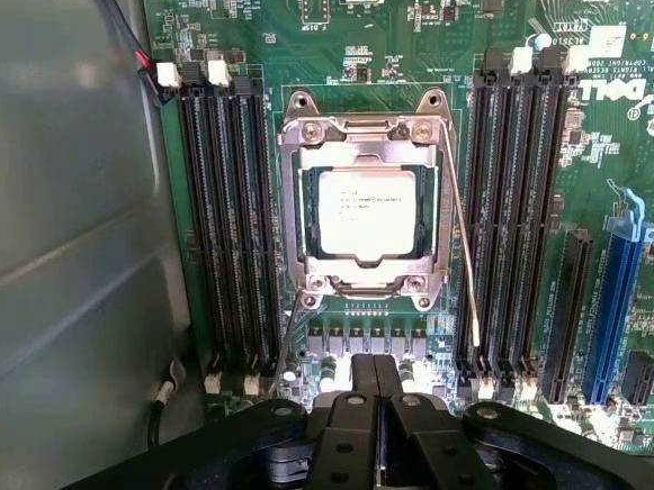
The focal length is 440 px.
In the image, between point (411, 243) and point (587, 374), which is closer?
point (411, 243)

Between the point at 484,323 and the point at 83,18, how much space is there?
20.7cm

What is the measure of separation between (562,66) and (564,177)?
4.9cm

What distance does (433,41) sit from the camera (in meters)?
0.177

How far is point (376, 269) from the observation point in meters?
0.206

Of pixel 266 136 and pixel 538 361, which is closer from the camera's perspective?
pixel 266 136

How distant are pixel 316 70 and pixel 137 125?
0.078m

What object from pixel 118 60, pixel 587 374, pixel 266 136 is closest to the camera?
pixel 118 60

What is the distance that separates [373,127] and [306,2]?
0.184ft

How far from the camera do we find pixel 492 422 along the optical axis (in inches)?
3.86

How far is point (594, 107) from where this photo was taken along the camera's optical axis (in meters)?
0.180

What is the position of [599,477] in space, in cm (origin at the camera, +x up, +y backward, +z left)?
(-4.2, -7.8, -4.9)

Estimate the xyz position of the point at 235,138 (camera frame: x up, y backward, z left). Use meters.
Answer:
(0.047, -0.195, 0.040)

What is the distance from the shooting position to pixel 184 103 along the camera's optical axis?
0.626 feet

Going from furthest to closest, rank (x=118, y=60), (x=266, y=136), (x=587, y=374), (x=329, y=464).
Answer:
(x=587, y=374) > (x=266, y=136) > (x=118, y=60) > (x=329, y=464)

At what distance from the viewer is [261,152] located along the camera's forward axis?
196 mm

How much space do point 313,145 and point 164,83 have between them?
2.51 inches

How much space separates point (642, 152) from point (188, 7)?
201 millimetres

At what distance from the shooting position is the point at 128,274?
0.181 metres

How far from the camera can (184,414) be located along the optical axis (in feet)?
0.759

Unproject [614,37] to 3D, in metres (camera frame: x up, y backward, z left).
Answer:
(0.082, -0.171, -0.114)

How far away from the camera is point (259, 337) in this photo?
23.0 centimetres

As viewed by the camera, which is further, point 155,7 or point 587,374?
point 587,374
